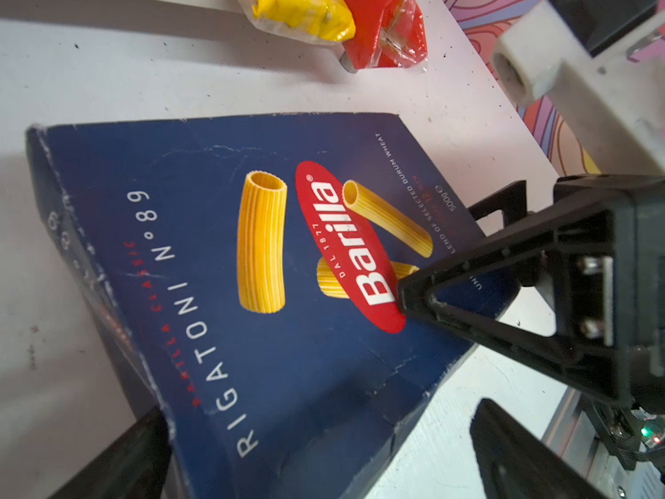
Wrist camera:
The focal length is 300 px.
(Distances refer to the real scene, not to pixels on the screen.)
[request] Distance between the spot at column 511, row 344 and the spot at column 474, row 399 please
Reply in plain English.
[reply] About 15.4 centimeters.
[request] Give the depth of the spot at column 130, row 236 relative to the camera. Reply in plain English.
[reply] Close to 9.4 centimeters.
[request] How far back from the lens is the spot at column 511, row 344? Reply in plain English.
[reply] The depth is 12.1 centimeters.
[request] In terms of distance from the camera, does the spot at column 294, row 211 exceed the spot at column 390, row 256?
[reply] Nope.
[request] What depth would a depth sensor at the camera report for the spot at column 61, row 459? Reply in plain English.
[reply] The camera is 11.7 centimeters from the spot at column 61, row 459.
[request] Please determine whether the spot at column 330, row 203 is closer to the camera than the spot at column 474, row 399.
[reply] Yep.
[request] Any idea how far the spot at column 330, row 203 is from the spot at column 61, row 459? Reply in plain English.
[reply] I'd say 15.2 centimeters.
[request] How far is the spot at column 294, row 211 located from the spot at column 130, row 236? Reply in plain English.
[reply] About 6.5 centimeters.
